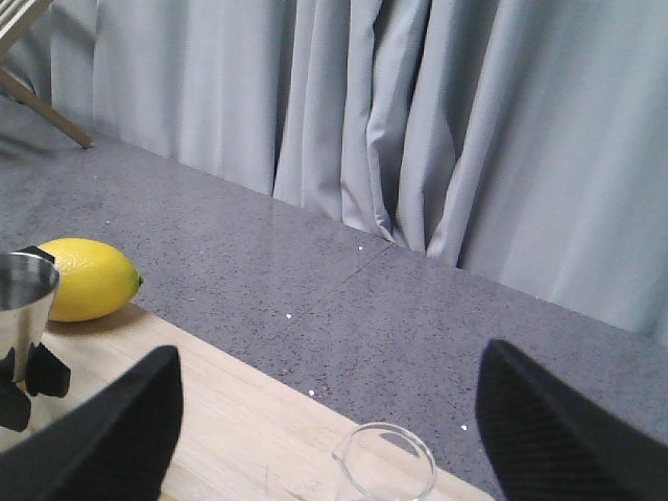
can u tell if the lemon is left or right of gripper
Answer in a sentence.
In the photo, the lemon is found to the left of the gripper.
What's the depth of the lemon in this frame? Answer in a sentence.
In camera coordinates, the lemon has a depth of 37.9cm.
